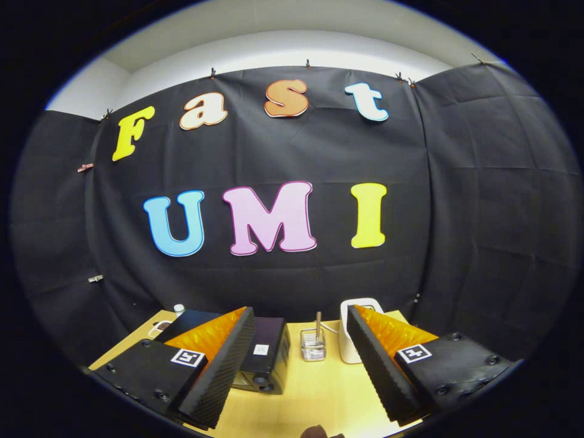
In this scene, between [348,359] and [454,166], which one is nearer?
[348,359]

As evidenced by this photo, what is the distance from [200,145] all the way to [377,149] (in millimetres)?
753

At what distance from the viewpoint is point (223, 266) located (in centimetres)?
79.0

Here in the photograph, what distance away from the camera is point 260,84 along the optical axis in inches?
26.97

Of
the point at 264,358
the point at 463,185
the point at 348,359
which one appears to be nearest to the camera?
the point at 264,358

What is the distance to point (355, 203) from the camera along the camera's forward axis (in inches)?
30.55

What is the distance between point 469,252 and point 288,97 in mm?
1147

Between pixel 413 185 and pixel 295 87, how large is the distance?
744mm

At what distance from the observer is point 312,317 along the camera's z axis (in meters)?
0.82

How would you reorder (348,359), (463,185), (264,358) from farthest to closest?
(463,185) > (348,359) > (264,358)

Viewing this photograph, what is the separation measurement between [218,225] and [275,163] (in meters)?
0.36

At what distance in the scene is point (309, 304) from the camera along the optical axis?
814 mm

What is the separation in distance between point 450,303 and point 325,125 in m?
1.16

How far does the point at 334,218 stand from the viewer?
77.9 cm

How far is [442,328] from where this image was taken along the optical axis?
27.12 inches

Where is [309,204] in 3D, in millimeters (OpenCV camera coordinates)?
(69, -64, 770)

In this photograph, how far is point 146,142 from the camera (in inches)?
27.47

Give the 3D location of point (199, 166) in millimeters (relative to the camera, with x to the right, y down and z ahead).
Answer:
(-381, -248, 738)

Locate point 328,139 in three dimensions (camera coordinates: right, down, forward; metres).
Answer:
(0.146, -0.377, 0.747)

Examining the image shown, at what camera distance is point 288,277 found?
2.628ft

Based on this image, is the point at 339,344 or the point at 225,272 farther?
the point at 225,272

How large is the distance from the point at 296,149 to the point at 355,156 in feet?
0.80
